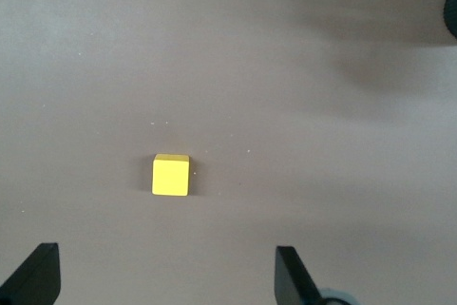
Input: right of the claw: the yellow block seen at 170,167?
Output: no
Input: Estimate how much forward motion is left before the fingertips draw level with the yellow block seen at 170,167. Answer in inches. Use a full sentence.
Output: The yellow block seen at 170,167 lies ahead of the gripper tips, along the gripper axis, by 13.7 inches.
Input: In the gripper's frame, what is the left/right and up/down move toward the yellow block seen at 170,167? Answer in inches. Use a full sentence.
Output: Aligning the claw with the yellow block seen at 170,167 in the gripper's own frame takes 0.8 inches left and 1.8 inches down.
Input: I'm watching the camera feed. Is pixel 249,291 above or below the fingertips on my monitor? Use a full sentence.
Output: In the frame, pixel 249,291 is below the fingertips.
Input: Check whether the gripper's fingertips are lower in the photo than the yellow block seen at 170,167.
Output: Yes.
